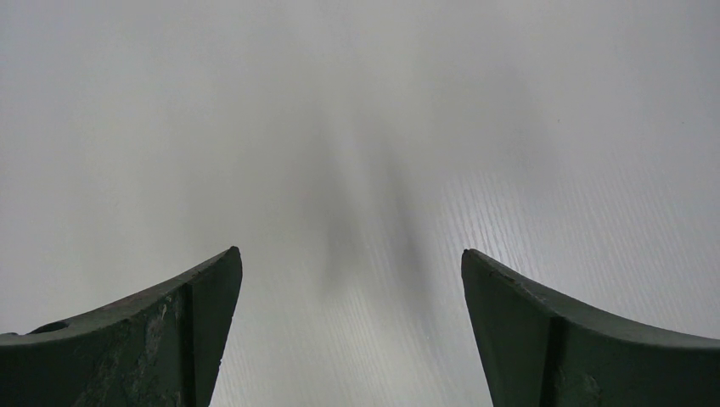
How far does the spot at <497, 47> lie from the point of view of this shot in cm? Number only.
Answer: 24.6
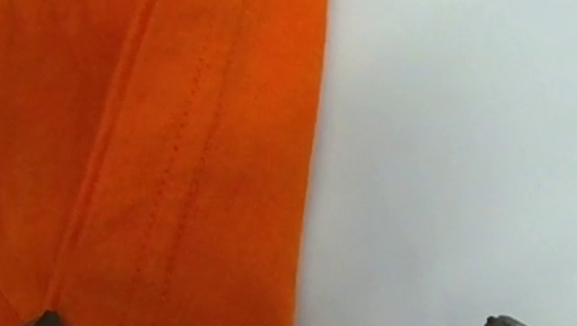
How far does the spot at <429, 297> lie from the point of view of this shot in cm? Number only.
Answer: 17.6
